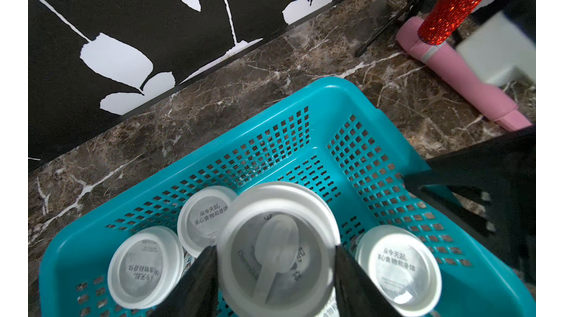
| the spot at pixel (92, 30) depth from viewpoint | 0.243 metres |
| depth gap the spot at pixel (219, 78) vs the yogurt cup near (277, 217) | 0.245 metres |
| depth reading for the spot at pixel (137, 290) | 0.175 metres |
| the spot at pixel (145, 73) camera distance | 0.322 metres |
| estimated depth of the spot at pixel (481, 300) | 0.146 metres |
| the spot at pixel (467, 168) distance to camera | 0.117 metres |
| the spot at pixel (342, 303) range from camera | 0.083 metres |
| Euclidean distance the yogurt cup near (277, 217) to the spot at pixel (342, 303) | 0.047 metres |
